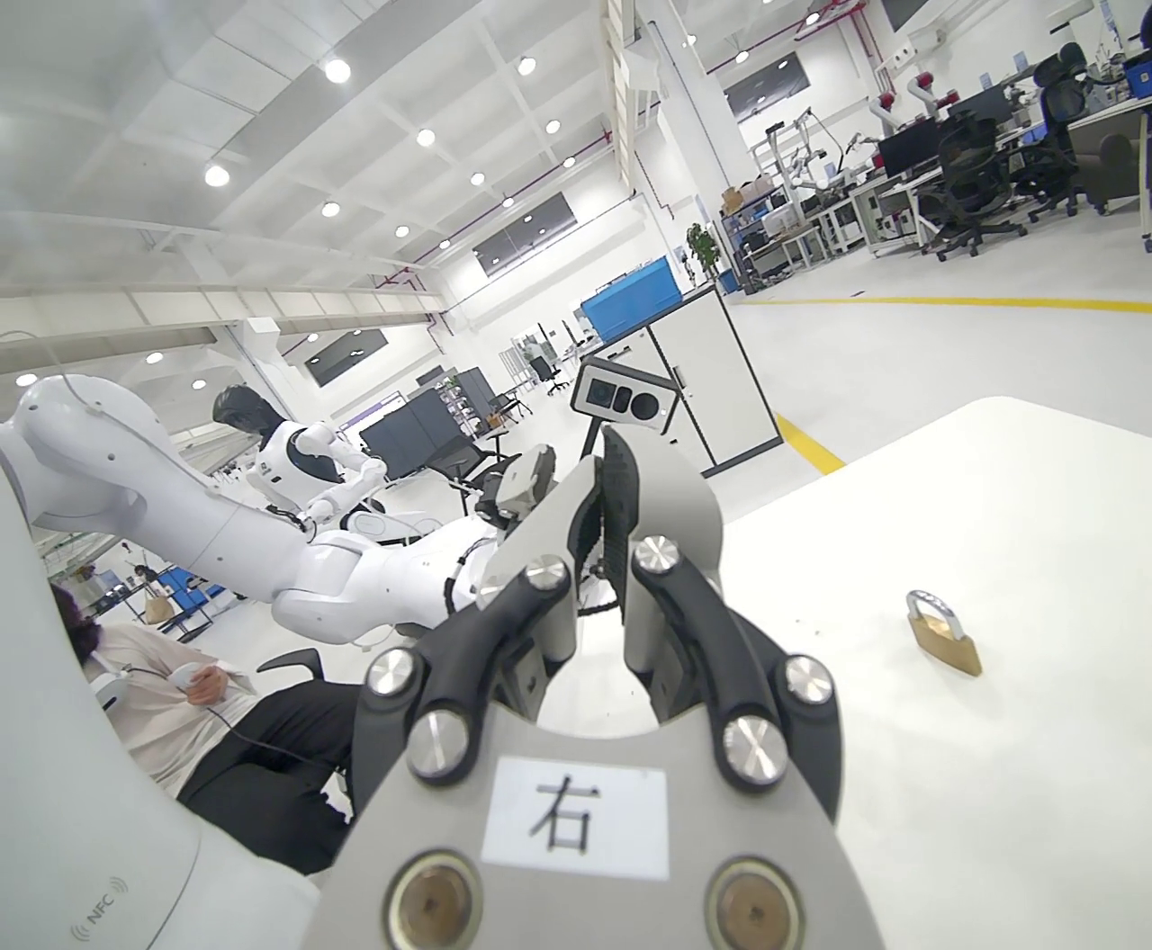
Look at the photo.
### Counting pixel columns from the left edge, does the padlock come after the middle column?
yes

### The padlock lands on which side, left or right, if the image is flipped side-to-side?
left

